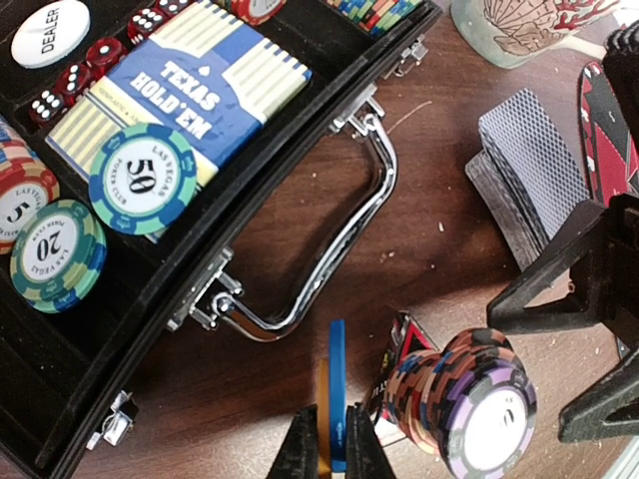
Q: How far does pixel [371, 317] lie from the point of view of this shot?
a. 150 millimetres b. 59 millimetres c. 94 millimetres
A: a
Q: Identify the one closer to the camera: pixel [569, 134] or pixel [311, 223].
a. pixel [569, 134] b. pixel [311, 223]
A: b
Q: Pixel [199, 403] is how far from the camera?
a. 121 millimetres b. 222 millimetres c. 66 millimetres
A: a
Q: distance from camera to pixel [549, 176]?
a. 81 millimetres b. 170 millimetres c. 360 millimetres
A: b
Q: Now determine: pixel [56, 214] or pixel [413, 68], which is farther from the camera?
a. pixel [56, 214] b. pixel [413, 68]
A: b
Q: How distant is pixel [569, 134] from pixel [549, 176]?
a. 364 millimetres b. 206 millimetres c. 117 millimetres
A: c
